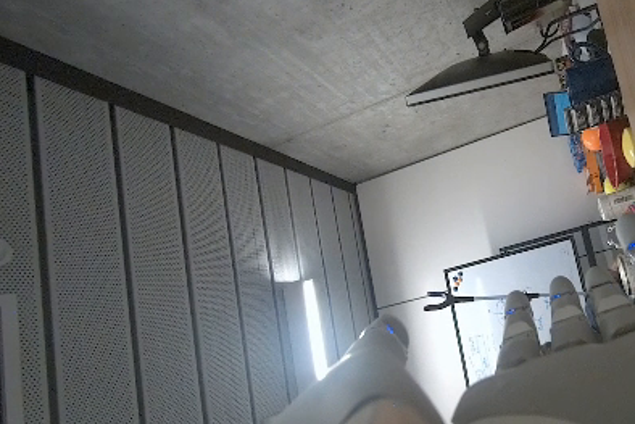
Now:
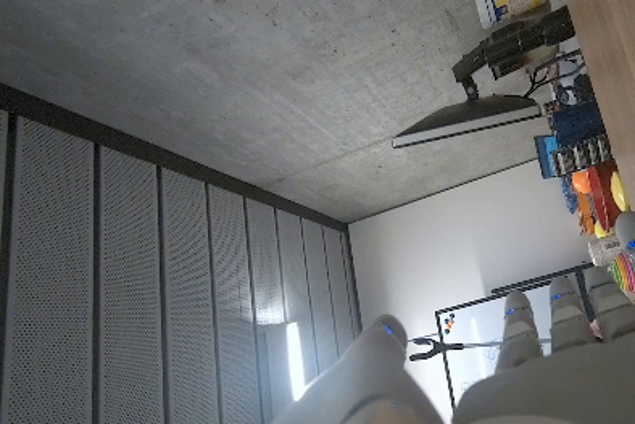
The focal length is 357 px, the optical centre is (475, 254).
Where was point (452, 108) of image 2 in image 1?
[462, 65]
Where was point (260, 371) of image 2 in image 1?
[280, 325]
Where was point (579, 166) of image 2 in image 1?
[591, 123]
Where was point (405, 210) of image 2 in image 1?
[412, 170]
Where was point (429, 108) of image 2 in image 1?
[437, 65]
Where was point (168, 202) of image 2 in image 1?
[183, 162]
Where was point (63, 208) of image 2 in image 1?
[87, 169]
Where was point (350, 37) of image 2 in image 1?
out of view
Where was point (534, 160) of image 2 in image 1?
[542, 118]
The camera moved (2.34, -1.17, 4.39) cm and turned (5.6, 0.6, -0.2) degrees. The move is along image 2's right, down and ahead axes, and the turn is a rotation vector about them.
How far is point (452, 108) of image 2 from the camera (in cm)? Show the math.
Match in image 1: (462, 65)
Lens distortion: small, but non-square pixels can throw off triangulation
Depth ~ 95.4 cm
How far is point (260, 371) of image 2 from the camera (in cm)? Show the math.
Match in image 1: (280, 325)
Lens distortion: small, but non-square pixels can throw off triangulation
Depth ~ 164.6 cm
